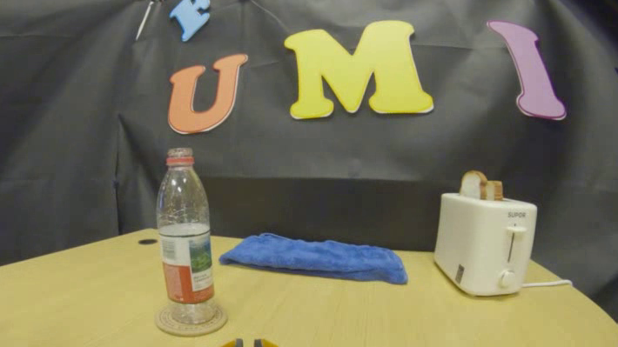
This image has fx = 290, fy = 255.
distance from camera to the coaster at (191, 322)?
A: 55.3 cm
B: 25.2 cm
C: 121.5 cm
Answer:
B
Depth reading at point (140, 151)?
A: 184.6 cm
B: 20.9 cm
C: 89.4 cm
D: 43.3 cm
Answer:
C
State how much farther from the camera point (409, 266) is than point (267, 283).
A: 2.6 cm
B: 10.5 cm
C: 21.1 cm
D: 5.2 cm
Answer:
B
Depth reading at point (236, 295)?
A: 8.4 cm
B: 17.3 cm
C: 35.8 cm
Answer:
C
